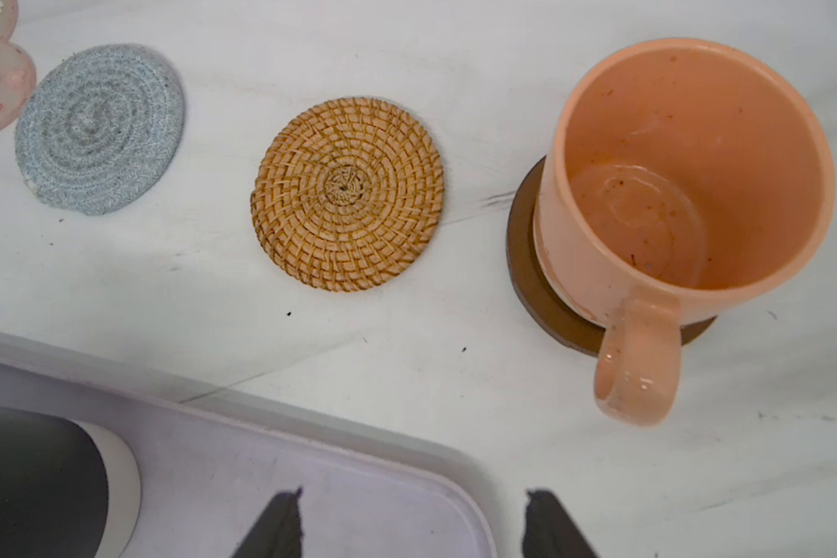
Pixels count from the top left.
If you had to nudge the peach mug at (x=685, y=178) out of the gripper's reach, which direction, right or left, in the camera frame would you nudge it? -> right
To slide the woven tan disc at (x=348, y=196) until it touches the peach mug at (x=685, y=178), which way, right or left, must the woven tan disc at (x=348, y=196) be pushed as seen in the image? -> right
